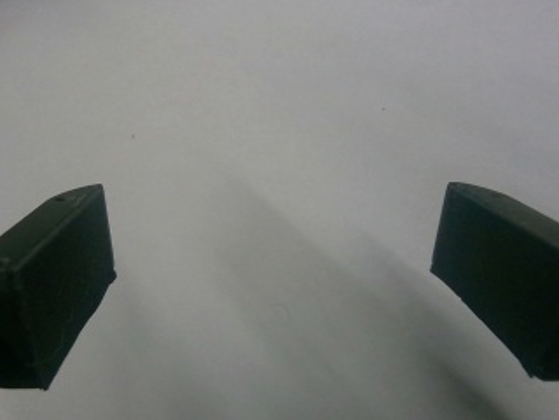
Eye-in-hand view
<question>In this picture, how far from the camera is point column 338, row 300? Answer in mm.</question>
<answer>Approximately 126mm.</answer>
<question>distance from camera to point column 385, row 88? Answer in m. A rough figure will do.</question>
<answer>I'd estimate 0.16m.</answer>
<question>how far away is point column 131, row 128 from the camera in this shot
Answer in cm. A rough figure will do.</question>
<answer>I'd say 18cm.</answer>
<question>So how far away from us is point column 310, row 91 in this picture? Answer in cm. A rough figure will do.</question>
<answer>17cm, roughly.</answer>
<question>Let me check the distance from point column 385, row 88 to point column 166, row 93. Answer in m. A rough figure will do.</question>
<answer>Looks like 0.10m.</answer>
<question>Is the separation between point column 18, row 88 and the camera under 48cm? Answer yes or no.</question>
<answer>Yes</answer>
